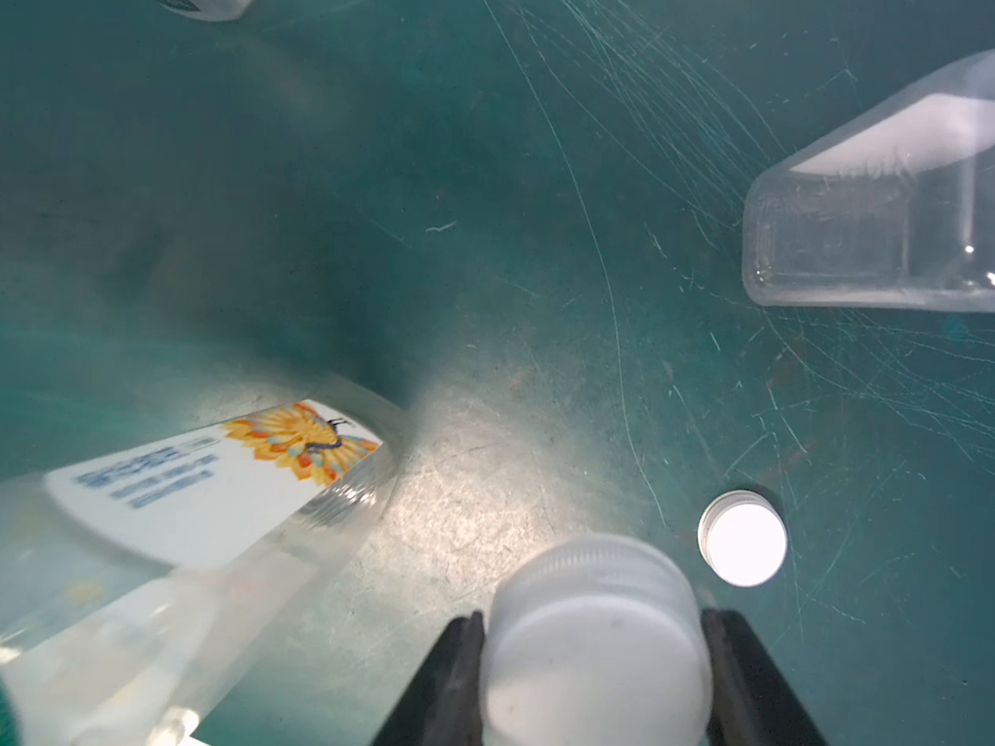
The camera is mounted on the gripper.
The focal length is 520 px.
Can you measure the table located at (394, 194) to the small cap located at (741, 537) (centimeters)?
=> about 22.2 centimeters
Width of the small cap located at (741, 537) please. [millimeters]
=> about 45 millimeters
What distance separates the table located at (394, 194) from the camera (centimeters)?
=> about 24.0 centimeters
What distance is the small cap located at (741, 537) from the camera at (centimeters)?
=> about 25.3 centimeters
